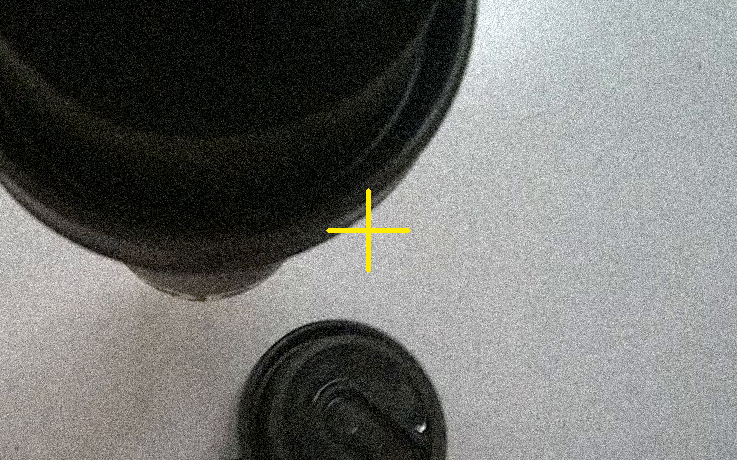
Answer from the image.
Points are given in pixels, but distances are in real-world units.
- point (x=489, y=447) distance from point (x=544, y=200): 10.8 centimeters
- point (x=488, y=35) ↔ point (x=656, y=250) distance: 11.9 centimeters
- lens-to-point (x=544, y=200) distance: 31.0 centimeters
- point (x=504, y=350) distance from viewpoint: 29.2 centimeters
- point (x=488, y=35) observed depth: 31.8 centimeters
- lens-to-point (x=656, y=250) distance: 31.8 centimeters
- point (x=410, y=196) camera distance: 29.5 centimeters
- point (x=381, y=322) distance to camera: 28.0 centimeters
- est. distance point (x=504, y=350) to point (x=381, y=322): 5.6 centimeters
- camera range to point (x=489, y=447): 28.2 centimeters
